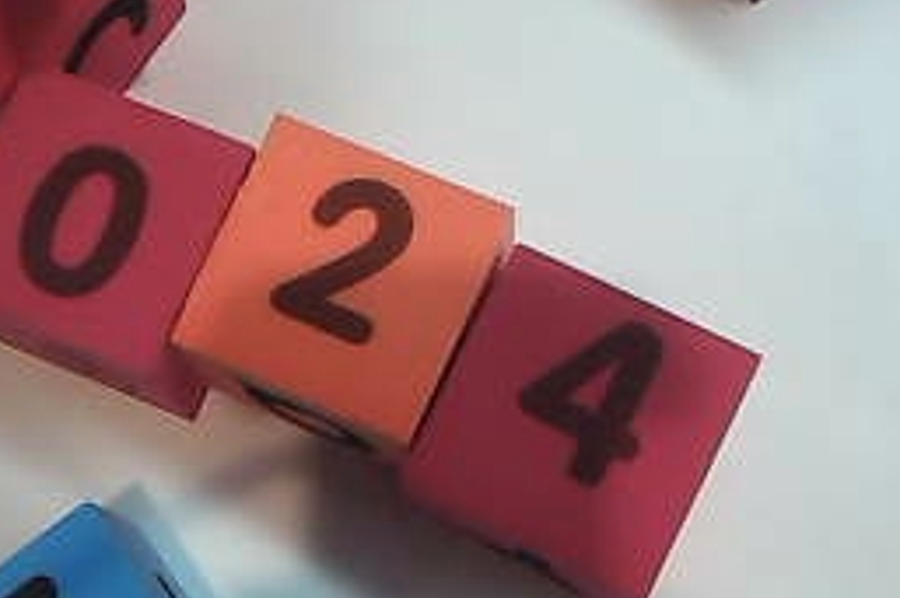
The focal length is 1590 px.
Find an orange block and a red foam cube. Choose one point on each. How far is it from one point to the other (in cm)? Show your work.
Orange block: at (348, 267), depth ≈ 30.2 cm
Red foam cube: at (583, 414), depth ≈ 29.1 cm
Difference in the image plane ≈ 5.0 cm
Depth difference = 30.2 - 29.1 = 1.1 cm
Distance = √(difference in the image plane² + depth difference²) = √(5.0² + 1.1²) = 5.1 cm
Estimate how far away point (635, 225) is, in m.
0.351
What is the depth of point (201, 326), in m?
0.301
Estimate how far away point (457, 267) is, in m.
0.300
